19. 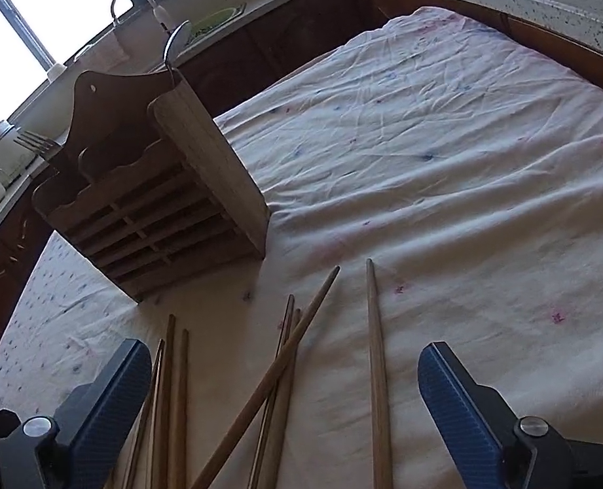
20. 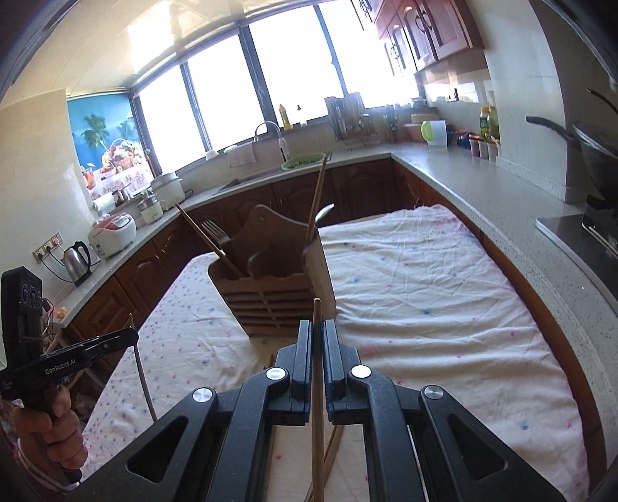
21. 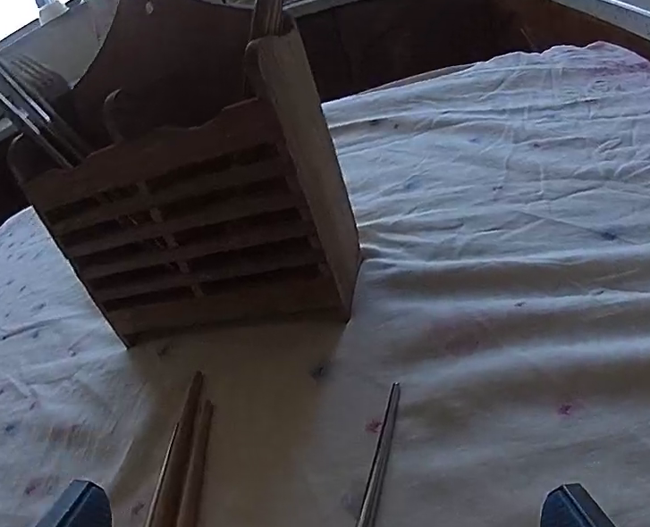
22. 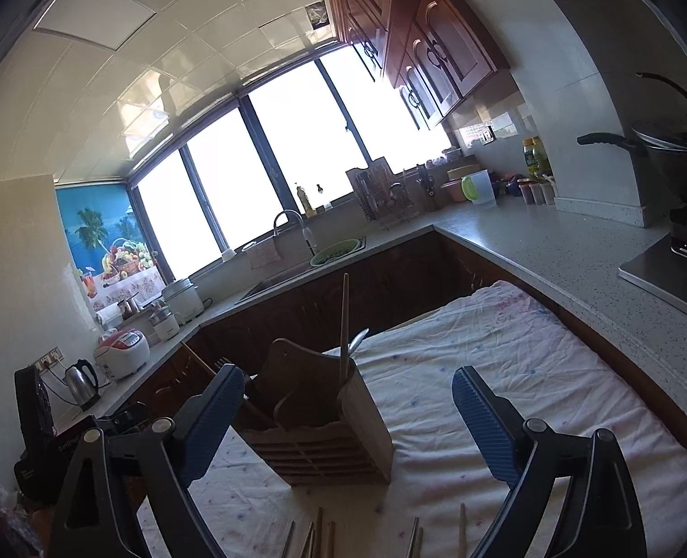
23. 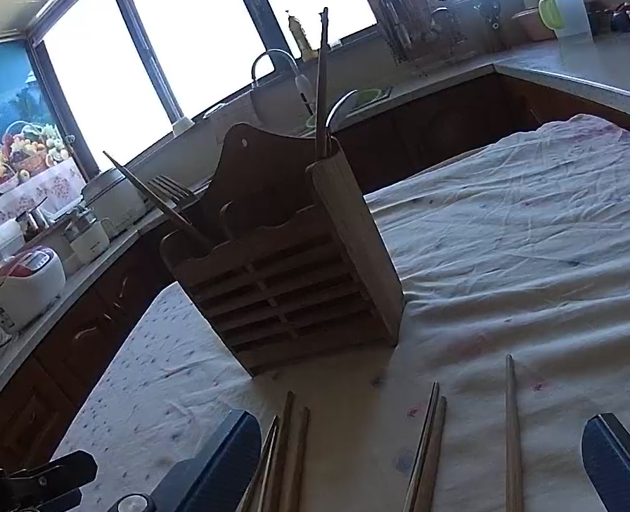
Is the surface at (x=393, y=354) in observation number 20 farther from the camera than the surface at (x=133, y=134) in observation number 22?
No
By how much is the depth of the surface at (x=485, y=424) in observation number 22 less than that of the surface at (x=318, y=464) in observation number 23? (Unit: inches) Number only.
6.5
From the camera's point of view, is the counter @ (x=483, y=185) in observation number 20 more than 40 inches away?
No
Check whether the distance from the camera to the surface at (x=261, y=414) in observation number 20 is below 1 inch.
No
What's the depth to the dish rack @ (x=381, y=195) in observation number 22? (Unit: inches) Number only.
61.8
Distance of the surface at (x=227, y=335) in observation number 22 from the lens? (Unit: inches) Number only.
59.7
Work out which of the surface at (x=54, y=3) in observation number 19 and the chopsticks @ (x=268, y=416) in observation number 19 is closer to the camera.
chopsticks @ (x=268, y=416) in observation number 19
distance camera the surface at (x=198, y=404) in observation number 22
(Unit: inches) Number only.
3.1
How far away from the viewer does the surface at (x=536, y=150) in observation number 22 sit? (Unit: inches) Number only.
32.6
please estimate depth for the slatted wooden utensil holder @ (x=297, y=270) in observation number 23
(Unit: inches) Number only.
11.7
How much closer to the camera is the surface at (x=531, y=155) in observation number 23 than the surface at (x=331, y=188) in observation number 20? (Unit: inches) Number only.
32.9
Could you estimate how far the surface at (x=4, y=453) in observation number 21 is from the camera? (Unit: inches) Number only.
10.3
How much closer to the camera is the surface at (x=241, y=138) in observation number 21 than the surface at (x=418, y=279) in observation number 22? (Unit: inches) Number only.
43.5
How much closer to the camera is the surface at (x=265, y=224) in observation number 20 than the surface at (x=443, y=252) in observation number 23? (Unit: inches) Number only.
2.7
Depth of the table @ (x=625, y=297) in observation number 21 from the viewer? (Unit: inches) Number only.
8.6
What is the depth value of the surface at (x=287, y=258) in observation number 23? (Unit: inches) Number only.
11.5
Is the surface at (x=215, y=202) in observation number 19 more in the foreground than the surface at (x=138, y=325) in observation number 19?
Yes
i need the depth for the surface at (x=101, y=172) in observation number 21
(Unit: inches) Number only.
9.6
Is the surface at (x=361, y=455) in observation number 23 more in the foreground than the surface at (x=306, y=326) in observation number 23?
Yes
